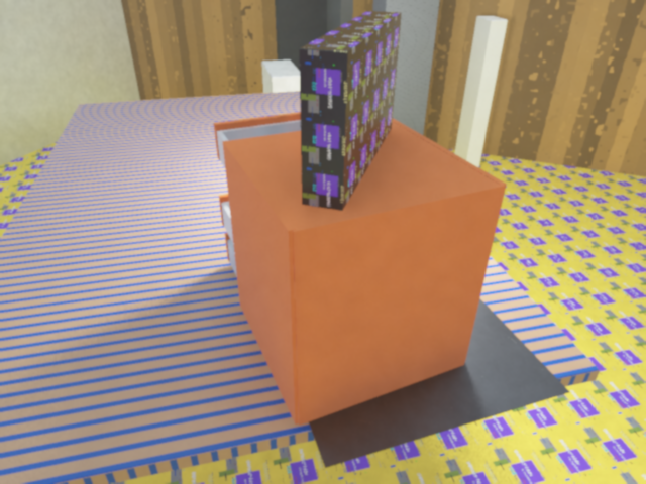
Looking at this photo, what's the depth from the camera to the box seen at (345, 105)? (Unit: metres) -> 0.527 meters
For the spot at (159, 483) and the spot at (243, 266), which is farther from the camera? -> the spot at (159, 483)
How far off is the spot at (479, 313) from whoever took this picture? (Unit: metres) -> 0.963 meters
